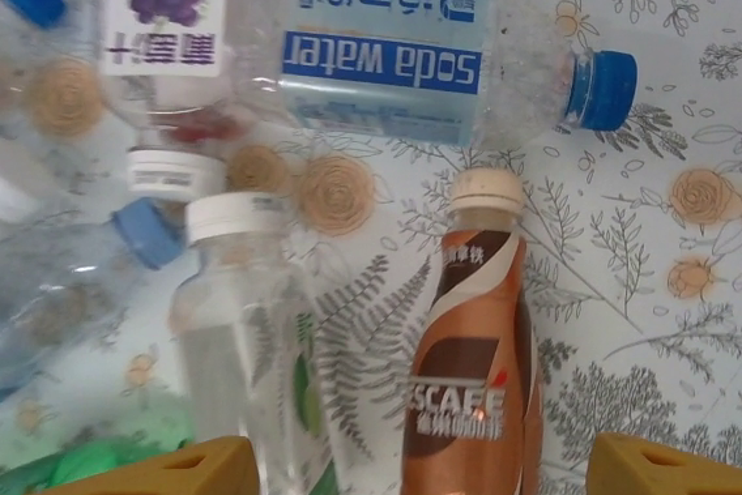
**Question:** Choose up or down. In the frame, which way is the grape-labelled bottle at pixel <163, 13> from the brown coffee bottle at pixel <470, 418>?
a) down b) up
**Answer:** b

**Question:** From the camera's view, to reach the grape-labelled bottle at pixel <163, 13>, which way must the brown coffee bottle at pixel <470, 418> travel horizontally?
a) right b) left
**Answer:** b

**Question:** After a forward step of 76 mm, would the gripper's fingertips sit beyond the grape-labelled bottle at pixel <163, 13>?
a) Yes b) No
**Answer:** b

